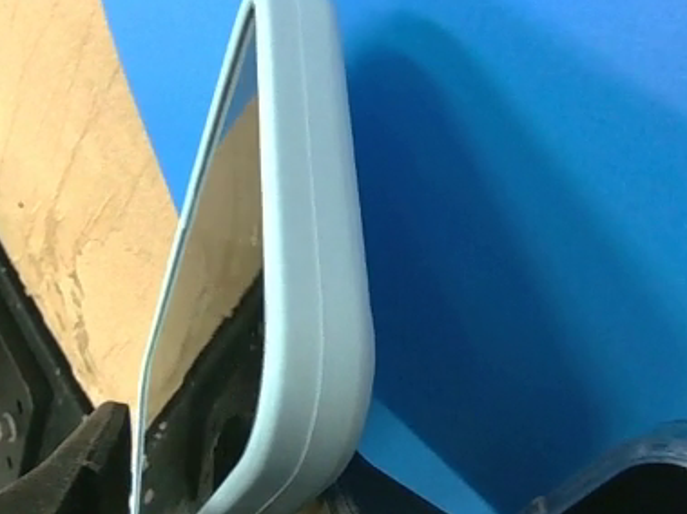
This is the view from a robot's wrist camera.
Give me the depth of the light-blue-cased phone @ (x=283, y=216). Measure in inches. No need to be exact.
4 inches from the camera.
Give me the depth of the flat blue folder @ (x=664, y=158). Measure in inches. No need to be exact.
4 inches from the camera.
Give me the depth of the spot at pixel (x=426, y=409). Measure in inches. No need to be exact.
6 inches from the camera.
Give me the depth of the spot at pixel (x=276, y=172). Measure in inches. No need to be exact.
4 inches from the camera.
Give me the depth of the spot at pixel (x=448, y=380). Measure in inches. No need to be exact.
6 inches from the camera.
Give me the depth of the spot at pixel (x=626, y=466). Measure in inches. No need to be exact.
5 inches from the camera.
